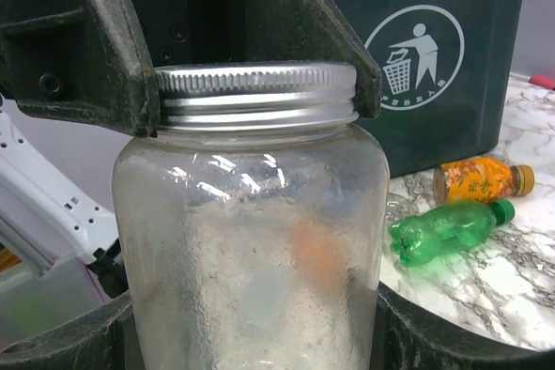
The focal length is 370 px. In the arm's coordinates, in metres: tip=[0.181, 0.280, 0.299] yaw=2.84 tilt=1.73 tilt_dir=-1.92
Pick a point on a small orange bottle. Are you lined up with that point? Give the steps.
Small orange bottle: at (484, 178)
Where the gripper would land if it went straight down: below the picture
Gap right in the picture ≈ 0.215 m
Gap up in the picture ≈ 0.306 m
Picture right, in the arm's axes = (cos(yaw), sin(yaw)) = (cos(2.84), sin(2.84)) = (-0.955, 0.297)
Picture up, in the arm's axes = (-sin(yaw), cos(yaw)) = (-0.297, -0.955)
Move = gap right × picture right + gap up × picture up = 0.215 × (-0.955, 0.297) + 0.306 × (-0.297, -0.955) = (-0.296, -0.228) m
Goal = tip + move = (0.181, 0.280) + (-0.296, -0.228) = (-0.115, 0.052) m
Length of the move = √((-0.296)² + (-0.228)²) = 0.374 m
Lined up (within 0.02 m)? 0.374 ≥ 0.02, so no
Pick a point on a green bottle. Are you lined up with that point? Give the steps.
Green bottle: at (454, 227)
Where the gripper would land if it went straight down: below the picture
Gap right in the picture ≈ 0.151 m
Gap up in the picture ≈ 0.230 m
Picture right, in the arm's axes = (cos(yaw), sin(yaw)) = (cos(2.84), sin(2.84)) = (-0.955, 0.297)
Picture up, in the arm's axes = (-sin(yaw), cos(yaw)) = (-0.297, -0.955)
Move = gap right × picture right + gap up × picture up = 0.151 × (-0.955, 0.297) + 0.230 × (-0.297, -0.955) = (-0.213, -0.175) m
Goal = tip + move = (0.181, 0.280) + (-0.213, -0.175) = (-0.032, 0.105) m
Length of the move = √((-0.213)² + (-0.175)²) = 0.276 m
Lined up (within 0.02 m)? 0.276 ≥ 0.02, so no
